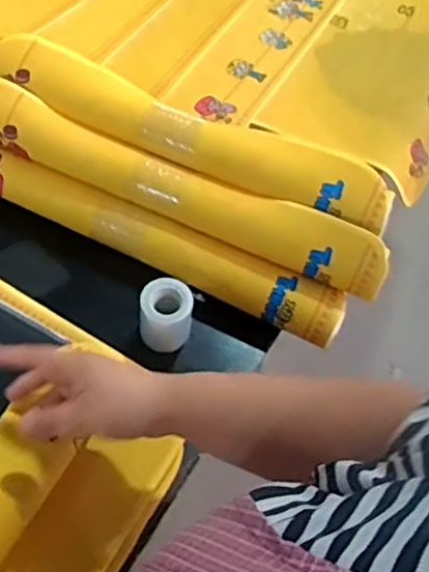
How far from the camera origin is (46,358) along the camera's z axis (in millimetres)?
534

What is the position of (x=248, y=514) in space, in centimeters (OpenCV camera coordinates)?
(1.8, 12.4, 36.0)

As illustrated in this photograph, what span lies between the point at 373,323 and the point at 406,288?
0.234 metres

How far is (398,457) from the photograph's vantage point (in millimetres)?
405

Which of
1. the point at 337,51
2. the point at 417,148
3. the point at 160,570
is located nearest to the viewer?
the point at 160,570

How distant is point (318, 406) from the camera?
1.665 feet

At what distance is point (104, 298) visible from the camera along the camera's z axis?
0.732m

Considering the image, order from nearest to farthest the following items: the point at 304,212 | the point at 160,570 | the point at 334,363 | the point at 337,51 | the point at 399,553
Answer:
the point at 399,553 < the point at 160,570 < the point at 304,212 < the point at 337,51 < the point at 334,363

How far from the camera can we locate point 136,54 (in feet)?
3.157

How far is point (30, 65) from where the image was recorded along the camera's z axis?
724 millimetres

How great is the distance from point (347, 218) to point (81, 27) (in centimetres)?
59.7

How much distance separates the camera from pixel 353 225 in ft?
2.180

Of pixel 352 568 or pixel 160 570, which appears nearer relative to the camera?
pixel 352 568

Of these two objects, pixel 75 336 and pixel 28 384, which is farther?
pixel 75 336

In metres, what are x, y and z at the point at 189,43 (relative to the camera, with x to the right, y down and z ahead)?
(-0.041, -0.396, 1.005)

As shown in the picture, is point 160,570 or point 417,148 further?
point 417,148

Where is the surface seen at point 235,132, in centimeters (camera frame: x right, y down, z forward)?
(2.4, -17.5, 70.8)

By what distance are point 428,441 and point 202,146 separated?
1.405 ft

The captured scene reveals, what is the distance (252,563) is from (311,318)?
388mm

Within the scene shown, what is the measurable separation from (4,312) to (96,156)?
0.661ft

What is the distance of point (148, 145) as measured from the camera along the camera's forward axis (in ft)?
2.368

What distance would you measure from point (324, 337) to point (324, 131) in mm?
379

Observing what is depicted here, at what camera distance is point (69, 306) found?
0.732 m
